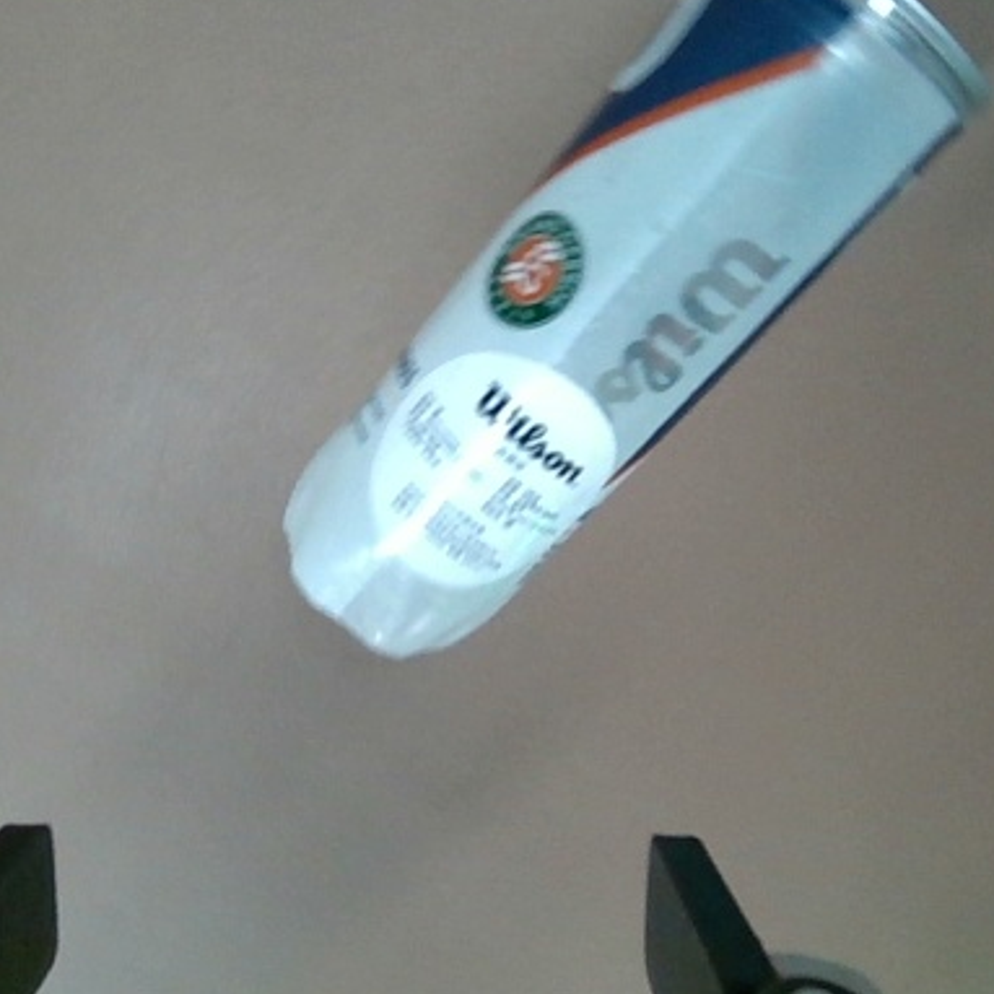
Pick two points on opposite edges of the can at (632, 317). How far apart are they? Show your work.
Actual size: about 6.7 cm
Edge pixels: (514, 210), (706, 385)
Apparent size = sqrt((706 - 514)^2 + (385 - 210)^2) = 260 px
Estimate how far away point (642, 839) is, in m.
0.404
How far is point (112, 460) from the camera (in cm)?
36.5
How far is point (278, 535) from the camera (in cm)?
36.9
